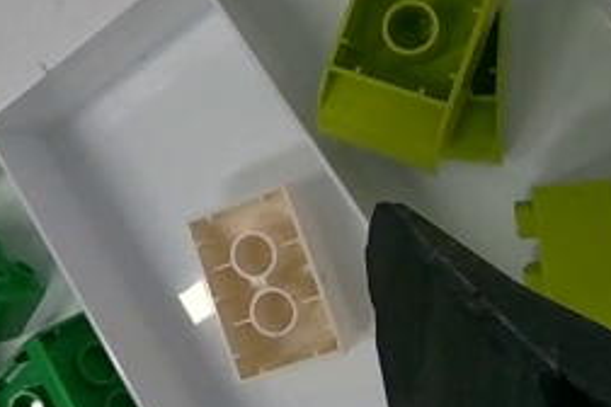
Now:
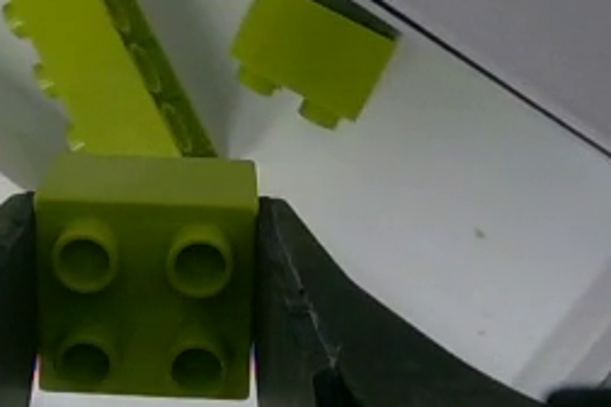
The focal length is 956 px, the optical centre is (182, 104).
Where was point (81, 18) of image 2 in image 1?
[601, 250]
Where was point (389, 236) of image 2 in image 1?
out of view
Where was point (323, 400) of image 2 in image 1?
on the gripper
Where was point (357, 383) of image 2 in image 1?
on the gripper
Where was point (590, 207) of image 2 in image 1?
out of view
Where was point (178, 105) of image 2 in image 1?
out of view
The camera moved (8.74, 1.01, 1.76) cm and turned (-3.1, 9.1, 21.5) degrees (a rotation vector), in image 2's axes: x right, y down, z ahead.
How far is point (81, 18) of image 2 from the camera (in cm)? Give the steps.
Same point in image 1: (601, 250)
Lens distortion: small
Without the rotation = (601, 250) rotated by (3.1, -9.1, -21.5) degrees = (446, 65)
Parallax in x = 446 - 81 = 365 px
Pixels from centre = 446 - 182 = 264 px
Depth = (focal length * move right - pixels from centre * move ahead) / parallax = (956 * 8.74 - 264 * 1.76) / 365 = (8355.44 - 464.64) / 365 = 7890.8 / 365 = 21.6 cm
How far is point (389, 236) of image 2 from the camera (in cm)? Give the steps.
Same point in image 1: out of view, so can't triangulate
Depth ~ 23.5 cm
